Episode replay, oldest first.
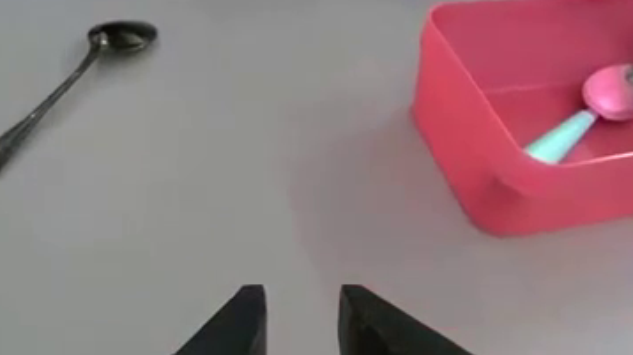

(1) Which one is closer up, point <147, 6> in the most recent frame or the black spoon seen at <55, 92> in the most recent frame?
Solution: the black spoon seen at <55, 92> in the most recent frame
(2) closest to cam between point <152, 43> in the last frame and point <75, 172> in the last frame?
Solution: point <75, 172> in the last frame
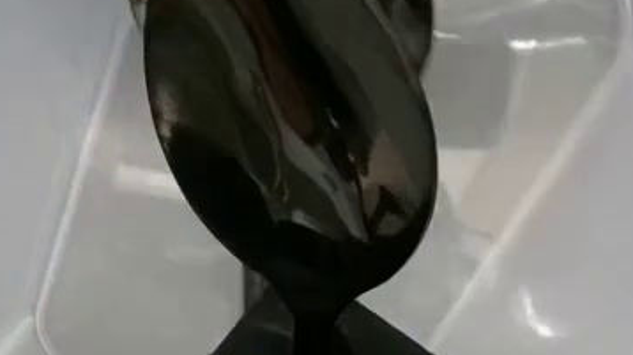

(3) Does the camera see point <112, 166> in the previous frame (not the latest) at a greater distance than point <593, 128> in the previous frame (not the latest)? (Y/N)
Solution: N
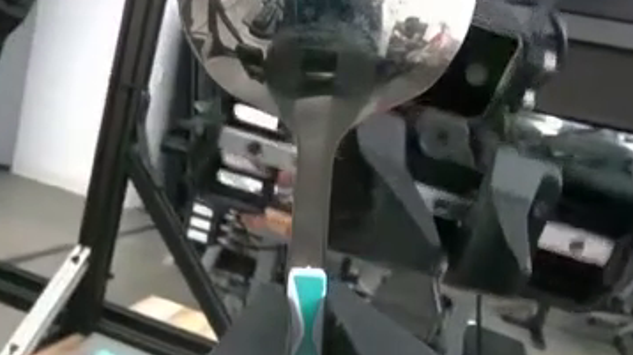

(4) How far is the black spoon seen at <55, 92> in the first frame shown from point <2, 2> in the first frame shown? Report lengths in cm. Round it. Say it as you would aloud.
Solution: eleven centimetres
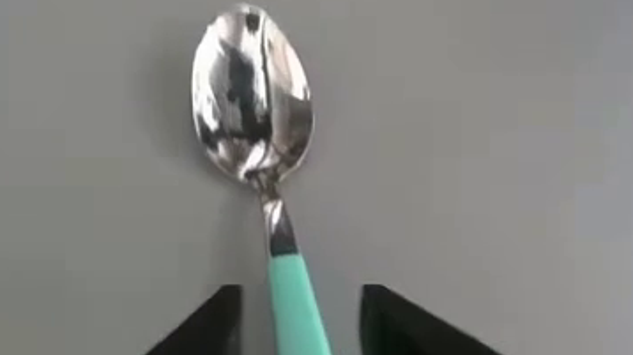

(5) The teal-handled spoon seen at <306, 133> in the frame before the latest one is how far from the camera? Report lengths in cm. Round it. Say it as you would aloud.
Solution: eleven centimetres
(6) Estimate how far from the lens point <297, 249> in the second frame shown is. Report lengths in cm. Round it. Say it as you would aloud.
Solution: eight centimetres
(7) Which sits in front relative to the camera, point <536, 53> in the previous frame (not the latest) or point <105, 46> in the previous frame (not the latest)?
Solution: point <536, 53> in the previous frame (not the latest)
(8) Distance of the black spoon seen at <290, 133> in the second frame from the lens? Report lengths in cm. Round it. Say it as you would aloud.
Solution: eight centimetres
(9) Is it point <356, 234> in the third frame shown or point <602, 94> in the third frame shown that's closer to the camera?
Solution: point <356, 234> in the third frame shown
